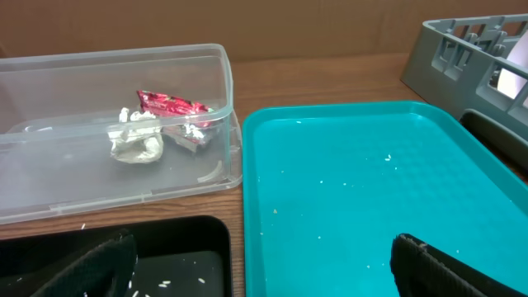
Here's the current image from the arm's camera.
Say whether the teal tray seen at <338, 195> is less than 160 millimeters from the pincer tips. Nope.
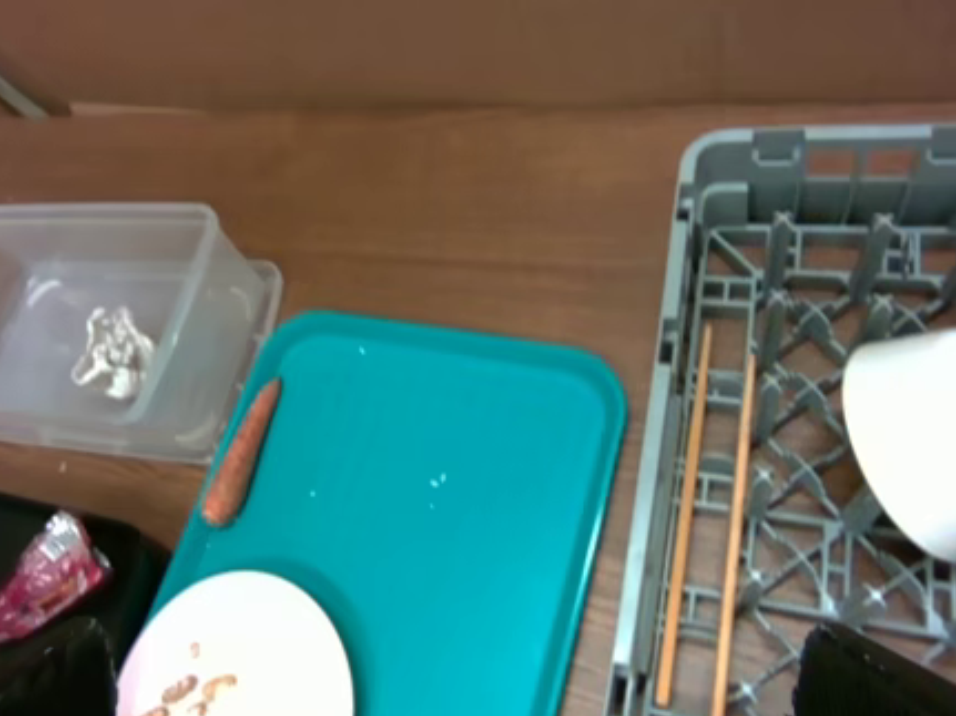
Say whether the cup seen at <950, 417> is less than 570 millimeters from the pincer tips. Yep.
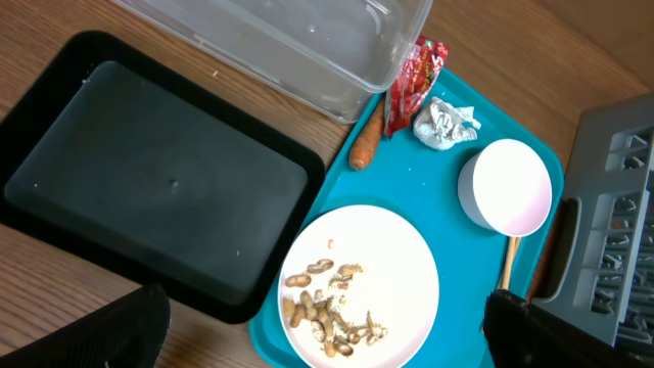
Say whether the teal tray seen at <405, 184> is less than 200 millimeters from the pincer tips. Nope.
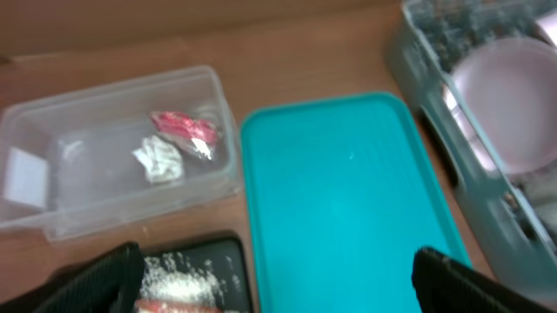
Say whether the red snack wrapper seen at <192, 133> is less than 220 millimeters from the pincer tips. Nope.
